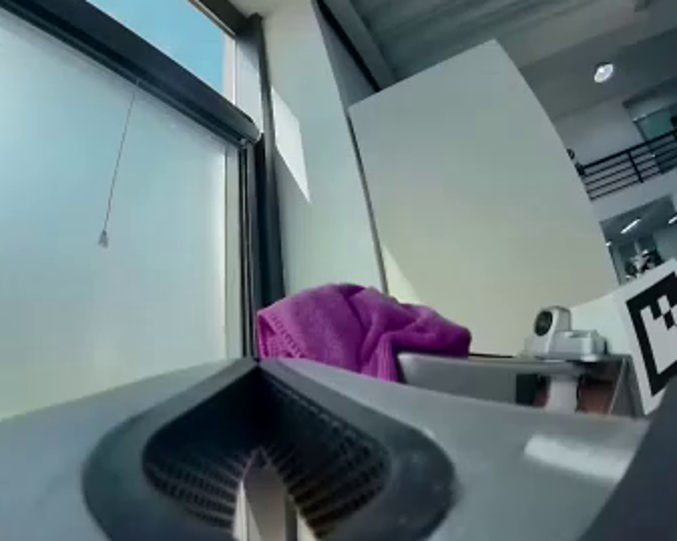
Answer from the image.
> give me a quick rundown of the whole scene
It's an indoor space seen at a tilt, with a large window on the left and pale panels in the middle. A crumpled fabric item sits beyond the gripper, with a small white device and a black-and-white marker off to the right. A railing and ceiling lights show in the background.
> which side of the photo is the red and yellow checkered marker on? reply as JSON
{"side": "right", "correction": "the marker is black and white, not red and yellow"}
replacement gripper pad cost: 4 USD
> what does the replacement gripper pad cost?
The replacement gripper pad costs 4 USD.
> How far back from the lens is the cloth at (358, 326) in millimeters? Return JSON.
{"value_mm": 155}
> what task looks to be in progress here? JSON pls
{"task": "possibly picking up or handling the purple cloth", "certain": false}
